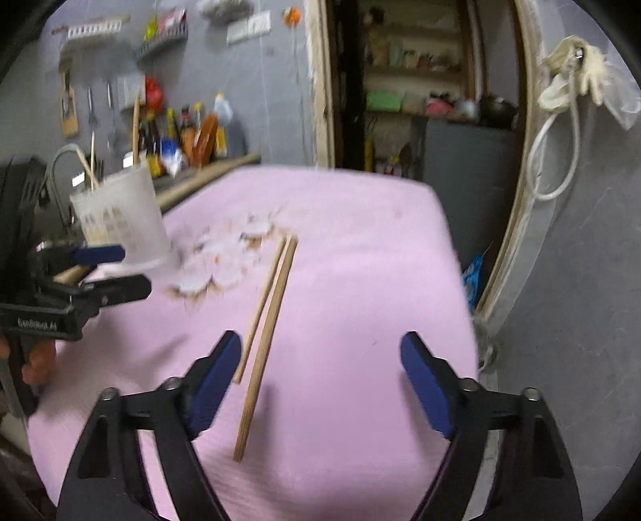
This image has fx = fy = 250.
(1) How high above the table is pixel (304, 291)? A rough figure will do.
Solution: About 0 cm
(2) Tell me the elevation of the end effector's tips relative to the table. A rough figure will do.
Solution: About 4 cm
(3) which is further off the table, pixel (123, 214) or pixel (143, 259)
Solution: Pixel (123, 214)
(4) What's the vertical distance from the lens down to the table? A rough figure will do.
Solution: About 14 cm
